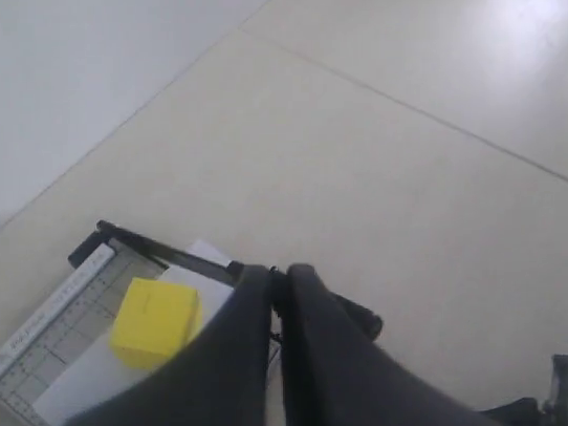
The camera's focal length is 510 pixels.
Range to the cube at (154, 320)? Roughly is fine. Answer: approx. 46 cm
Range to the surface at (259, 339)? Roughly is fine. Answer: approx. 8 cm
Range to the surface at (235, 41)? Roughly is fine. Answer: approx. 81 cm
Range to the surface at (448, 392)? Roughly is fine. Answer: approx. 51 cm
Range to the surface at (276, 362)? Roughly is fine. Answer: approx. 12 cm
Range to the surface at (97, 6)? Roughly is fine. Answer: approx. 54 cm
